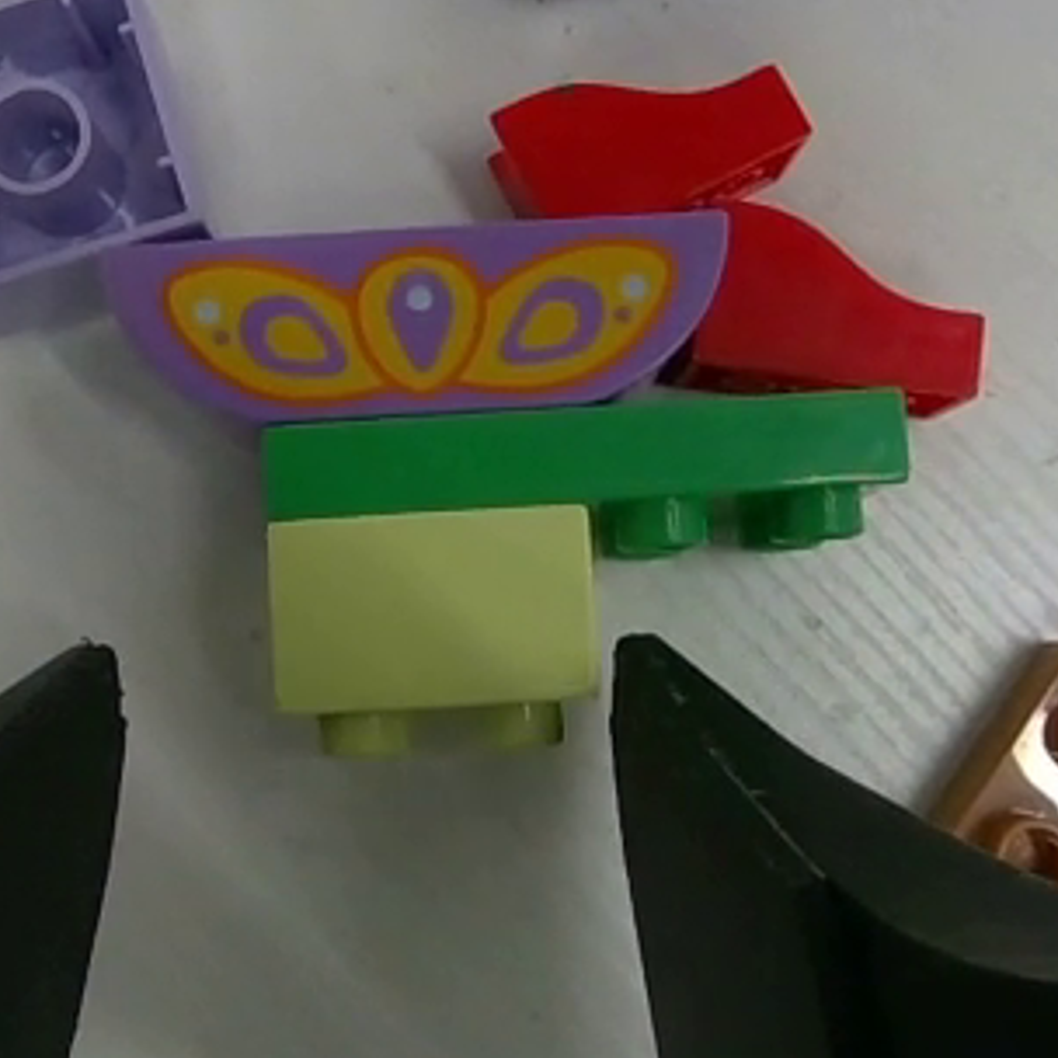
Q: Going to the green brick at (666, 468) after the pale yellow-green brick at (401, 607), would the gripper head right or left?
A: right
Q: If a wiper moved leftward across the whole photo, which would it pass later, the green brick at (666, 468) or the pale yellow-green brick at (401, 607)?
A: the pale yellow-green brick
